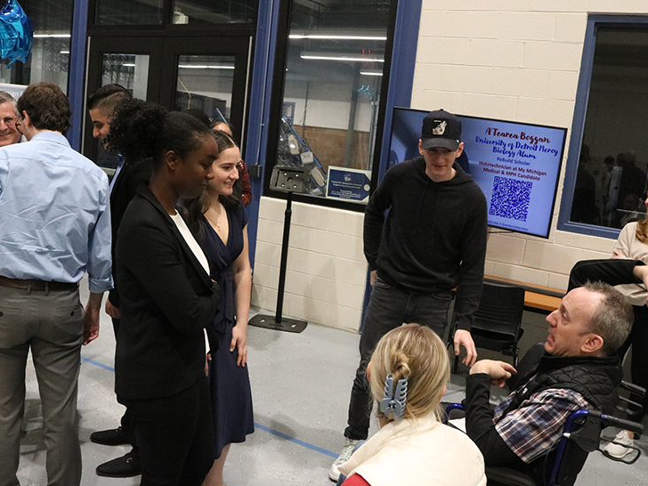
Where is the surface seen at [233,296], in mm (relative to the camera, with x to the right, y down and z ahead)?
(-353, 211, 2315)

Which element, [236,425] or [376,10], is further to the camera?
[376,10]

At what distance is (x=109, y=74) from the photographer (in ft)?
20.5

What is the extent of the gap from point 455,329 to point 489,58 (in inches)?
93.6

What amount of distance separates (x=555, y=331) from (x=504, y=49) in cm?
284

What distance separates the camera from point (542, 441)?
1656 mm

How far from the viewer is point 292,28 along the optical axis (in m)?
4.92

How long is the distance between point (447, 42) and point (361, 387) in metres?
2.78

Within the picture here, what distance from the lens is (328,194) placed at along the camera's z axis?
4.79 m

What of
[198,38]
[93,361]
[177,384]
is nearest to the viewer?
[177,384]

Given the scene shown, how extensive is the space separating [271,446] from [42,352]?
123cm

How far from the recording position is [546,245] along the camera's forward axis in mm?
4028

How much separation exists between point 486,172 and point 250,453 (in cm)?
240

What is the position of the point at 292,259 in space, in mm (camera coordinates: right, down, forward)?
(-267, 139, 4994)

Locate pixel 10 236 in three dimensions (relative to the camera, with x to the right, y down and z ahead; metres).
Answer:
(-1.02, -0.02, 1.93)

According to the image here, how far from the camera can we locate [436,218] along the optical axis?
2490 mm

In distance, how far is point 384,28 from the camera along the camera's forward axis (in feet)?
15.0

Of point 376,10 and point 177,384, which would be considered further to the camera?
point 376,10

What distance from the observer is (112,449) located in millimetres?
2684

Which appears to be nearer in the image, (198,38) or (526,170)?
(526,170)

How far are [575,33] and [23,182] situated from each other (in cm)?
346

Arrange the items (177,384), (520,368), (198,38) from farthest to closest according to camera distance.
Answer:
(198,38) > (520,368) > (177,384)

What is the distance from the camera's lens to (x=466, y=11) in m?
4.18
